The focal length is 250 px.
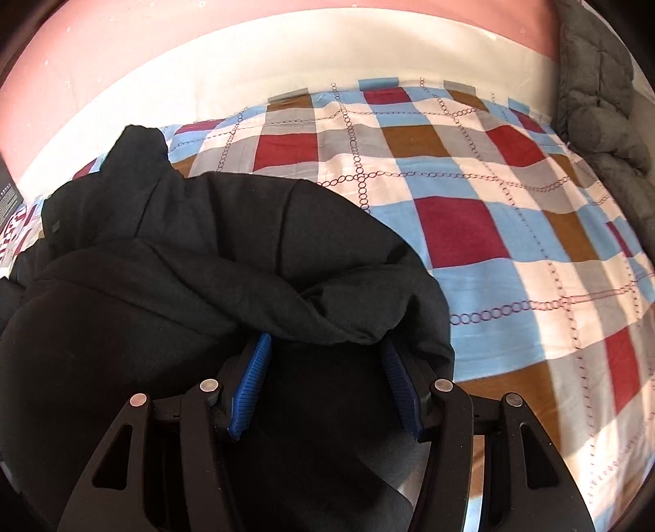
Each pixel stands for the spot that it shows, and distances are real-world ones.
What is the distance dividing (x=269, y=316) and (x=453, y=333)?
10.2 centimetres

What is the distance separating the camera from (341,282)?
112mm

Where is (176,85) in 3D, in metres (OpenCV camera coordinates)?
(-0.255, -0.326, 0.284)

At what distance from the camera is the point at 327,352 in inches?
4.50

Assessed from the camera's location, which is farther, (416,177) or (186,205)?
(416,177)

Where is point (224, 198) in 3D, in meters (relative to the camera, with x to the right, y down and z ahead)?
(-0.059, -0.045, 0.136)

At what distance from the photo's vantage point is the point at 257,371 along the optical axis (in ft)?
0.303

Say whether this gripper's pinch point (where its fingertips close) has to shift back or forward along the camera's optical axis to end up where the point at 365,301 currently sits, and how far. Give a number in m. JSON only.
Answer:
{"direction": "back", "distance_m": 0.024}

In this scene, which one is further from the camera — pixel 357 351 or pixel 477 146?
pixel 477 146

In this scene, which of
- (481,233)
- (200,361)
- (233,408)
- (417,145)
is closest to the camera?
(233,408)

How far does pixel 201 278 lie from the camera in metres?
0.109

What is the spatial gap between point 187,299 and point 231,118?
13.06 inches

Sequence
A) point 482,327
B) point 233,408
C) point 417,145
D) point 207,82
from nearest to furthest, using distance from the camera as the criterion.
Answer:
point 233,408
point 482,327
point 417,145
point 207,82

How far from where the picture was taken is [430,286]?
0.366 feet

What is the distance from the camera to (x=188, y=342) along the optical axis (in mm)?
108

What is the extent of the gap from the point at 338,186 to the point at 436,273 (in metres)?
0.114

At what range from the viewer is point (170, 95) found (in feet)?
0.973

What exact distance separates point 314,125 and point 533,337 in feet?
1.041

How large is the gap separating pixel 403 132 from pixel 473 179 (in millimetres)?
105

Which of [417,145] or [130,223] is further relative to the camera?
[417,145]

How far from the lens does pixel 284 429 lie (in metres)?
0.094

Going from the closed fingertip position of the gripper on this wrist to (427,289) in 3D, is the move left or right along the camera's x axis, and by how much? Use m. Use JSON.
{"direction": "right", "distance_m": 0.046}

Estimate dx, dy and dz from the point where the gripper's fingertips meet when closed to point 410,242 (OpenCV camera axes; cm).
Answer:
(6.0, -6.0, 4.3)

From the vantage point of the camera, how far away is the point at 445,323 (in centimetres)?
10.8

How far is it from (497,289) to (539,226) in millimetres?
105

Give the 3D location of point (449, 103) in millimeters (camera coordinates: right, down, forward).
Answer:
(186, -256, 278)

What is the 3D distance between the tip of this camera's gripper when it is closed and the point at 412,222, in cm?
11.4
